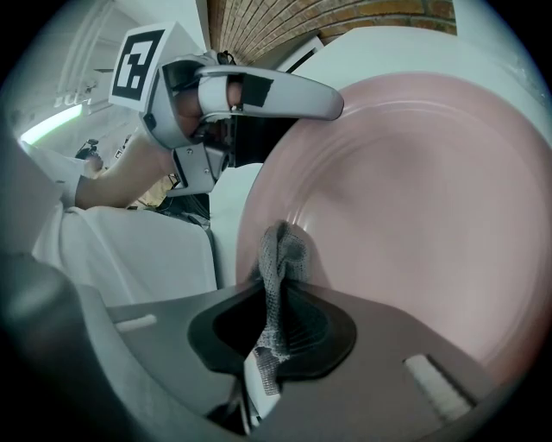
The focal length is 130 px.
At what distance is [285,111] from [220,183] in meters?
0.257

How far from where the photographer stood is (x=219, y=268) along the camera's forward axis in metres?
0.200

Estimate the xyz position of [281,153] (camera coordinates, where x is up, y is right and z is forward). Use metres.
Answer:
(0.059, 0.006, 0.115)

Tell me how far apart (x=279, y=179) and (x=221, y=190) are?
0.192 m

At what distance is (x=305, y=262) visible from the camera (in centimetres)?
10.8

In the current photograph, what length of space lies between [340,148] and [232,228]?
175 mm

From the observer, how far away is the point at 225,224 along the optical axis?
8.45 inches

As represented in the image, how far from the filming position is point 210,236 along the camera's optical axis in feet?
0.748

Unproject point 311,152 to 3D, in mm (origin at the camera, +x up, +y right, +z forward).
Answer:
(56, 32, 106)

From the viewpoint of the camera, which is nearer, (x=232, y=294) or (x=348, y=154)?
(x=232, y=294)

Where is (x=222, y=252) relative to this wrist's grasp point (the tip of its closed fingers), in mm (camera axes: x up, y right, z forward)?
(-8, -81, 97)

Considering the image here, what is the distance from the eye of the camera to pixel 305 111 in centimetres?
7.1

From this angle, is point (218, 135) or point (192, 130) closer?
point (192, 130)

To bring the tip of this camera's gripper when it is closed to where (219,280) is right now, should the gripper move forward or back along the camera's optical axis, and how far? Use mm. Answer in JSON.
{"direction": "forward", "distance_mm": 88}

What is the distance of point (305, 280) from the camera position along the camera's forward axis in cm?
10.5

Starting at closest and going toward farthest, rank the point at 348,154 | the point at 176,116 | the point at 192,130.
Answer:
the point at 176,116 < the point at 192,130 < the point at 348,154

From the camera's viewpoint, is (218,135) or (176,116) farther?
(218,135)

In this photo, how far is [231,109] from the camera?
0.234 ft

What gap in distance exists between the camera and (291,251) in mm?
111

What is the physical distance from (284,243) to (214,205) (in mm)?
220

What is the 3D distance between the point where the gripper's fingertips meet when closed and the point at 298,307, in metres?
0.040

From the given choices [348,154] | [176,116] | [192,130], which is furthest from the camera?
[348,154]

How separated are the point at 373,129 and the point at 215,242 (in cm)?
26.8

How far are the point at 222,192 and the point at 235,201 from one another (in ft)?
0.237

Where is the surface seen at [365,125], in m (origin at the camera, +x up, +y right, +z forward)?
(0.072, 0.072, 0.080)

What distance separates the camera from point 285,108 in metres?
0.069

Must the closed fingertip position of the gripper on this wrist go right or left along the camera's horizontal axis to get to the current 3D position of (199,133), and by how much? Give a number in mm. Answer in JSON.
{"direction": "left", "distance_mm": 53}
